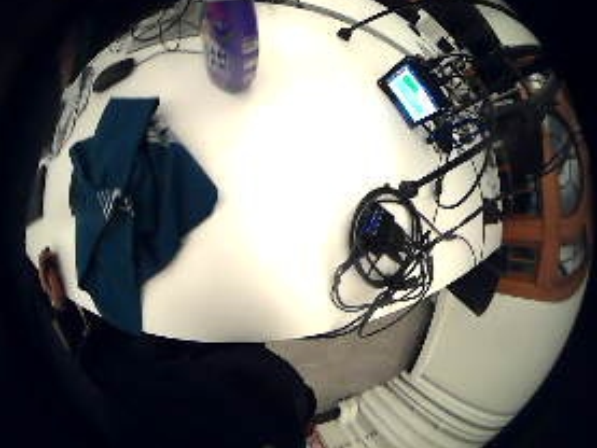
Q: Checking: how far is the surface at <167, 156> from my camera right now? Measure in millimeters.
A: It's about 145 mm away.
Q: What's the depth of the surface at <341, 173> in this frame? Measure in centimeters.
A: It's 22.5 cm away.
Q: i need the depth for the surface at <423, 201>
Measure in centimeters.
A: Somewhere near 26.9 cm.
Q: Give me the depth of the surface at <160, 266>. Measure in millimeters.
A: Roughly 149 mm from the viewpoint.
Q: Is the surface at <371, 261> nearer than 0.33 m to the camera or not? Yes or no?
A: Yes.
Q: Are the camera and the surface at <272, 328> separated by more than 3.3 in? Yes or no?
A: Yes.
